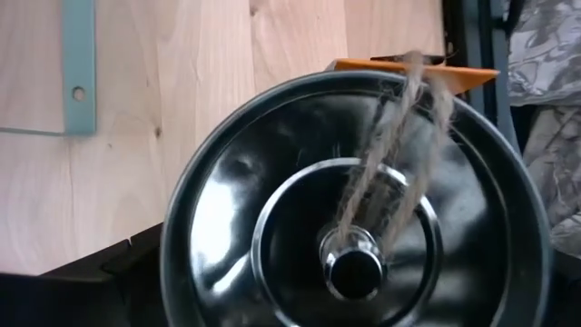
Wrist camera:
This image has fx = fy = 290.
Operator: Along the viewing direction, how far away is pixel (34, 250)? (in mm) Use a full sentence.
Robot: Along the camera's viewing axis, pixel (34, 250) is 144mm out.
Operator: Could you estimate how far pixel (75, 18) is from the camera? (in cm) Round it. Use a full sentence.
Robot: From where the picture was taken, pixel (75, 18) is about 14cm away.
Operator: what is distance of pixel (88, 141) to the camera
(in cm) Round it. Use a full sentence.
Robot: In this image, the depth of pixel (88, 141) is roughly 14cm.
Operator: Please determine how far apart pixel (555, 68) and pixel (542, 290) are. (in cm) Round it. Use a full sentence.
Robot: The distance from pixel (555, 68) to pixel (542, 290) is 39cm.
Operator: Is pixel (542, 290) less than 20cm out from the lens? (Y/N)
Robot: Y.
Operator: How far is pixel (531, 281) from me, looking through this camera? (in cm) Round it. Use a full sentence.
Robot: Pixel (531, 281) sits 7cm from the camera.
